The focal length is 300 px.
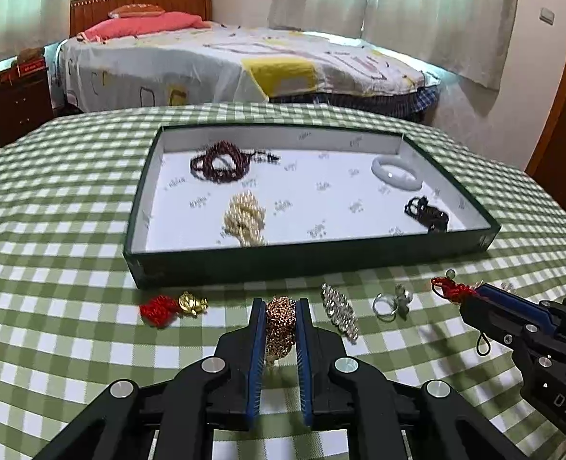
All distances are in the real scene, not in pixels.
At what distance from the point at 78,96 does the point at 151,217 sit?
1.575 m

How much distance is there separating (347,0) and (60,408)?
2092 mm

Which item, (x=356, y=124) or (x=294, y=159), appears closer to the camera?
(x=294, y=159)

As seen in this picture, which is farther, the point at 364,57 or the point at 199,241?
the point at 364,57

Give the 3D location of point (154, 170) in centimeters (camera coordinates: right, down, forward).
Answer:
(-12.6, -5.9, 26.9)

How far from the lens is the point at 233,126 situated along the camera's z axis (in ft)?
1.083

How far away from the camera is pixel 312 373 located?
0.244ft

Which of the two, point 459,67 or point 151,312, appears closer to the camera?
point 151,312

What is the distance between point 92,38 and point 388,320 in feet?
7.087

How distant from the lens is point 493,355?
0.168 metres

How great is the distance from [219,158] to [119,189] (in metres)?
0.118

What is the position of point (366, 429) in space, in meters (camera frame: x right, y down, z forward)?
(0.018, 0.042, 0.051)

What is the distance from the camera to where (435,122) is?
155.3cm

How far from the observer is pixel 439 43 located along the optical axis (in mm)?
1228

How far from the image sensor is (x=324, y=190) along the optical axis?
0.301 metres

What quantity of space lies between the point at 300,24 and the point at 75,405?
7.266 ft

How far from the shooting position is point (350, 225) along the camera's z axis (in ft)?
0.860

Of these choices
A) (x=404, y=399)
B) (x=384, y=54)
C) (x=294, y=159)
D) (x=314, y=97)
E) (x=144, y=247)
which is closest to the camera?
(x=404, y=399)

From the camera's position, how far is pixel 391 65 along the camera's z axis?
1213 millimetres

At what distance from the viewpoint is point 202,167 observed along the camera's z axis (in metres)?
0.296

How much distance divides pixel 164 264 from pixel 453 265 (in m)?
0.240

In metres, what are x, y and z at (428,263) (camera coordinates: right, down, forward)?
(0.127, 0.029, 0.238)

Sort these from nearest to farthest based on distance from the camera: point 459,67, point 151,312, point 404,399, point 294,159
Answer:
point 404,399, point 151,312, point 294,159, point 459,67
